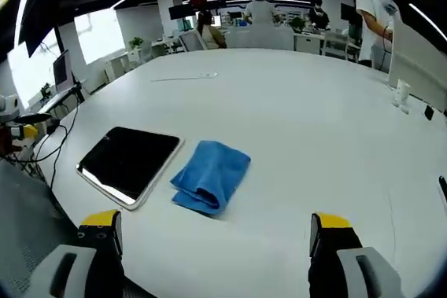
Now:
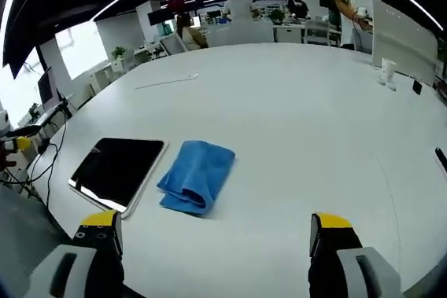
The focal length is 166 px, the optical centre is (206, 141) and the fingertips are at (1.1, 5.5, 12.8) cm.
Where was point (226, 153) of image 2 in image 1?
[242, 157]
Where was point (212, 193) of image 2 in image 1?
[226, 194]
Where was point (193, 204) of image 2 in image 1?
[206, 204]
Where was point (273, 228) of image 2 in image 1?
[280, 234]
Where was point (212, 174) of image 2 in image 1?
[227, 176]
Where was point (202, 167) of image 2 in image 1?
[217, 168]
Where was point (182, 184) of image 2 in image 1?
[197, 183]
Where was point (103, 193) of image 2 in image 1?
[112, 181]
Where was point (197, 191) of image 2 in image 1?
[212, 191]
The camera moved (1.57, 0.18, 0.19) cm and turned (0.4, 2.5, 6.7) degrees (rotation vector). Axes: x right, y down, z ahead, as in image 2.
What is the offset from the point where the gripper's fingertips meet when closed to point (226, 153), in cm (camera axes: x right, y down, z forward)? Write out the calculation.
Same point in image 1: (242, 157)
Lens distortion: too large to triangulate
Depth by eye ≈ 23.4 cm
Right of the camera ≈ 2.7 cm
Down from the camera ≈ 1.8 cm
Offset = (right, down, depth) − fingertips = (2.7, 1.8, 23.4) − (1.1, 5.5, 12.8) = (1.6, -3.7, 10.6) cm
Between the fingers? no
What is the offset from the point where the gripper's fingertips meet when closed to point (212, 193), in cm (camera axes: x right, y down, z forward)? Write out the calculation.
Same point in image 1: (226, 194)
Lens distortion: too large to triangulate
Depth by eye ≈ 19.8 cm
Right of the camera ≈ 0.7 cm
Down from the camera ≈ 6.4 cm
Offset = (right, down, depth) − fingertips = (0.7, 6.4, 19.8) − (1.1, 5.5, 12.8) = (-0.4, 0.9, 7.0) cm
Between the fingers? no
